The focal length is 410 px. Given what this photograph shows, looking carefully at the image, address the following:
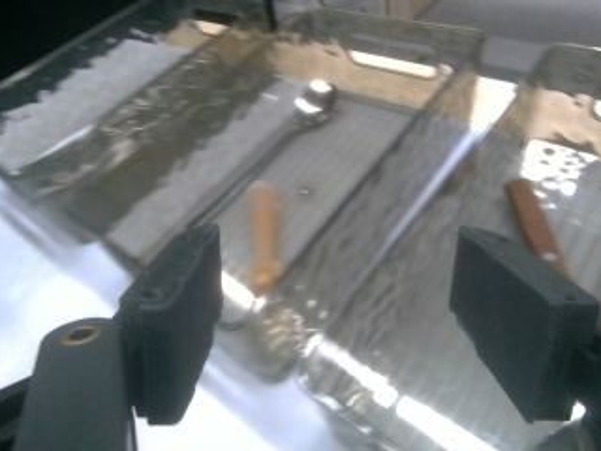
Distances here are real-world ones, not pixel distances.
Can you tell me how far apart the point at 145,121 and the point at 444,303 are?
25.6 cm

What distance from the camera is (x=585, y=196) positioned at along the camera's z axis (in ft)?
0.882

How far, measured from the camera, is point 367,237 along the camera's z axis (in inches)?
9.51

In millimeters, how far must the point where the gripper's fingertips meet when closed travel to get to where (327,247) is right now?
92

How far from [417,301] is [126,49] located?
1.317ft

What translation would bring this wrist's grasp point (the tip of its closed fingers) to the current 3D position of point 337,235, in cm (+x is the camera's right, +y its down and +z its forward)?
(1.0, -0.3, 9.5)

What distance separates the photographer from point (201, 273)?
0.084m

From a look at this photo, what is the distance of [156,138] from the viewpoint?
33.4cm

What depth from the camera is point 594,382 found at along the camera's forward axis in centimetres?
6.4

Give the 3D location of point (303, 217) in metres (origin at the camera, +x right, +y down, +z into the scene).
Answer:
(0.002, -0.006, 0.298)

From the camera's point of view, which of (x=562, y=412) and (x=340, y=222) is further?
(x=340, y=222)

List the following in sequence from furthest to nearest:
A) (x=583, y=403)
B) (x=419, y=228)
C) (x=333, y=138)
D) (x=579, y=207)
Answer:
(x=333, y=138) > (x=579, y=207) > (x=419, y=228) > (x=583, y=403)

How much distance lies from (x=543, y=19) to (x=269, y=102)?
1656mm

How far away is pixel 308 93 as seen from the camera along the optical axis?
357 millimetres

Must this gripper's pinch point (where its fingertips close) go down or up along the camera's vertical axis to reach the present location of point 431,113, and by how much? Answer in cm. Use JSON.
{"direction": "up", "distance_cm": 7.6}

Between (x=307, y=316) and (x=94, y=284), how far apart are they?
0.173 metres

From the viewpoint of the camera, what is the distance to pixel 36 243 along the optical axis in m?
0.334

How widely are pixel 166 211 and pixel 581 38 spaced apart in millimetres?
1703

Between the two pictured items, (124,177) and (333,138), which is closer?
(124,177)

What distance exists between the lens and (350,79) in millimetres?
380

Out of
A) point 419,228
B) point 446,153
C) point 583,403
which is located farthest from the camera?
point 446,153

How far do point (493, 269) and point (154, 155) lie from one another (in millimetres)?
309

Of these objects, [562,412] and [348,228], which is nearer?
[562,412]

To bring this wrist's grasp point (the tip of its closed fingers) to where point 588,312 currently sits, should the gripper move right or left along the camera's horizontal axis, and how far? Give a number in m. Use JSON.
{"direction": "right", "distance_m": 0.038}

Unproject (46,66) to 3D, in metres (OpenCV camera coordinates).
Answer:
(-0.241, -0.150, 0.382)

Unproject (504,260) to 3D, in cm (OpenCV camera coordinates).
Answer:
(4.0, 0.7, 8.1)

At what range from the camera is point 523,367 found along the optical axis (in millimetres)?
75
